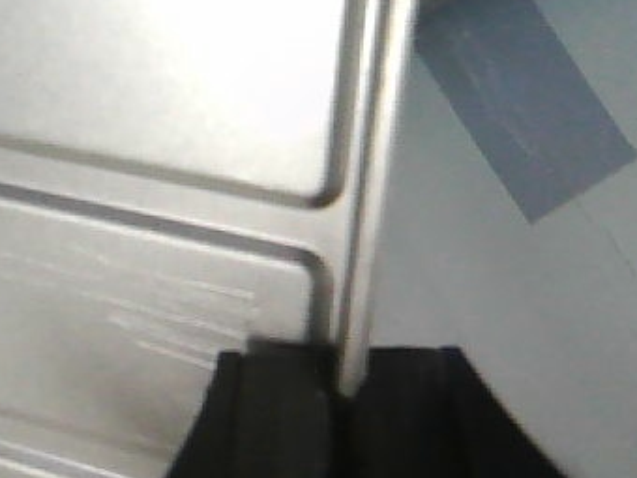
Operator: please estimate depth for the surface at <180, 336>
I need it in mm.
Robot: Somewhere near 133 millimetres.
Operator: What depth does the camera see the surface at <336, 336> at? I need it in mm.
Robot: The surface at <336, 336> sits about 119 millimetres away.
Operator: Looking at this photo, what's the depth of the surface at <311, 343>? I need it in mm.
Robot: 121 millimetres.
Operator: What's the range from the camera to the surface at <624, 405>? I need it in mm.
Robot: Estimated at 983 millimetres.
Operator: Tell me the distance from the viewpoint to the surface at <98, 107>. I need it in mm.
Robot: Depth: 129 millimetres.
